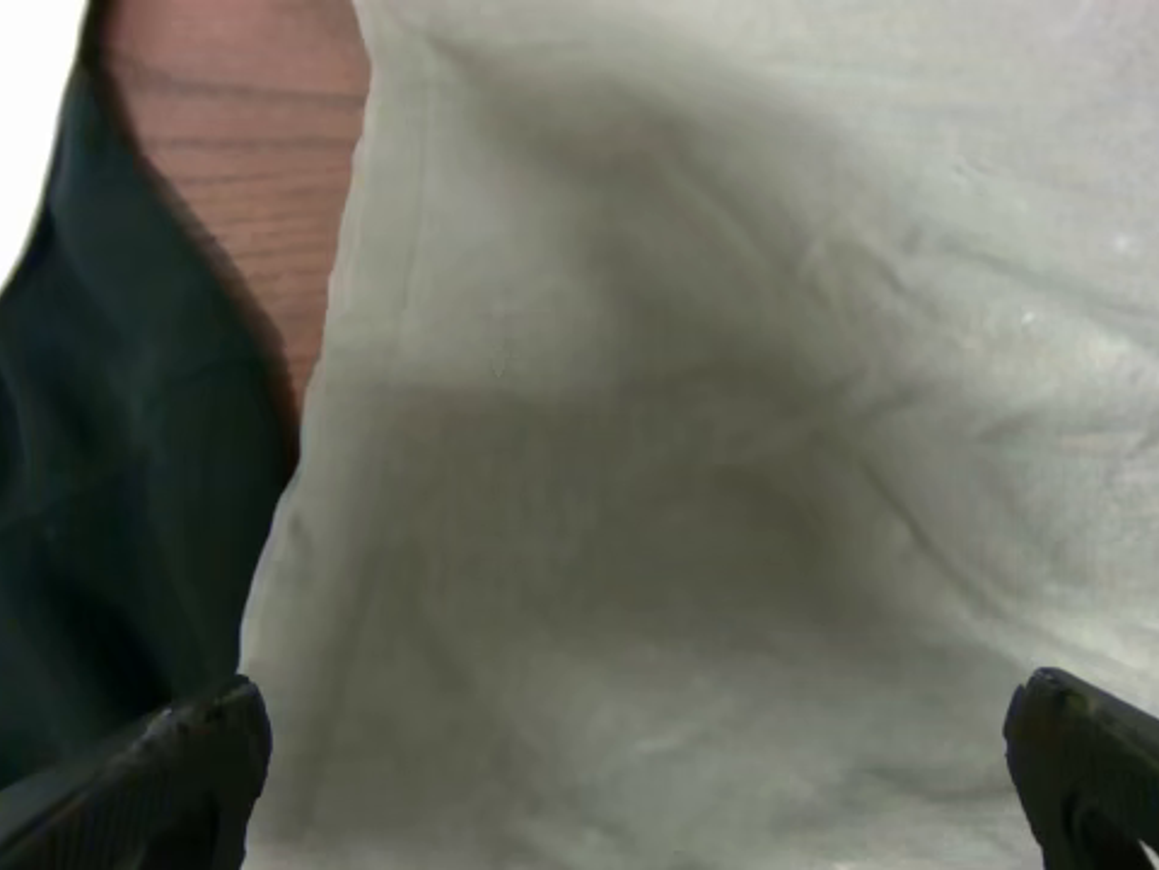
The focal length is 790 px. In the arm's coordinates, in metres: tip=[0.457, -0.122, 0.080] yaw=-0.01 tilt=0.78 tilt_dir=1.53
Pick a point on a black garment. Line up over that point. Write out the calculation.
Black garment: pixel (68, 508)
Going straight down, the gripper lands at: (624, 707)
Error right in the image ≈ -0.124 m
Error up in the image ≈ 0.041 m
Image right, in the arm's axes = (cos(yaw), sin(yaw)) = (cos(-0.01), sin(-0.01)) = (1.000, -0.010)
Image up, in the arm's axes = (-sin(yaw), cos(yaw)) = (0.010, 1.000)
Move = error right * image right + error up * image up = -0.124 * (1.000, -0.010) + 0.041 * (0.010, 1.000) = (-0.124, 0.042) m
Target = tip + move = (0.457, -0.122) + (-0.124, 0.042) = (0.333, -0.080) m
Distance to move = sqrt((-0.124)^2 + 0.042^2) = 0.131 m
Lined up already (within 0.02 m)? 0.131 >= 0.02, so no
